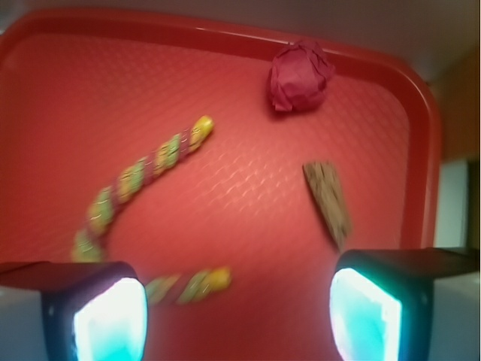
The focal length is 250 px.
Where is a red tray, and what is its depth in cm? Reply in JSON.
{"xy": [113, 74], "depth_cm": 20.3}
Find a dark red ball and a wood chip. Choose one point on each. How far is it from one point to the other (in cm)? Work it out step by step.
Dark red ball: pixel (301, 76), depth ~ 16.7 cm
Wood chip: pixel (328, 201), depth ~ 17.6 cm
Difference in the image plane ~ 8.9 cm
Depth difference = 17.6 - 16.7 = 0.9 cm
Total distance = sqrt(difference in the image plane**2 + depth difference**2) = sqrt(8.9**2 + 0.9**2) = 8.9 cm
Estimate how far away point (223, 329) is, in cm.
17.6
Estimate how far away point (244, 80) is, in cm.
20.2
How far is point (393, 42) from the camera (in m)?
0.18
